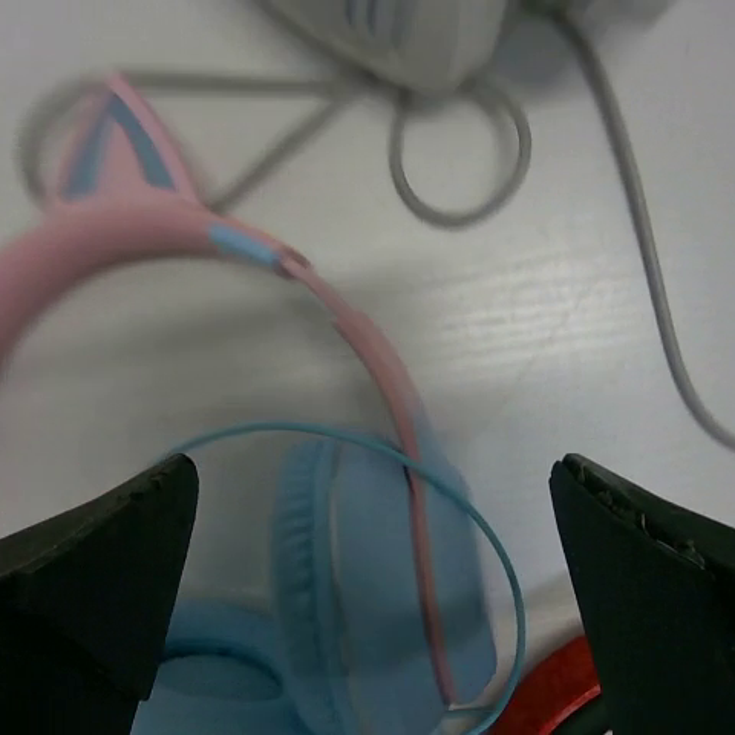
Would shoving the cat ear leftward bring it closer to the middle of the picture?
No
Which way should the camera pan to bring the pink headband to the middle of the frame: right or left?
Left
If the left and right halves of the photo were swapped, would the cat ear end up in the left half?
No
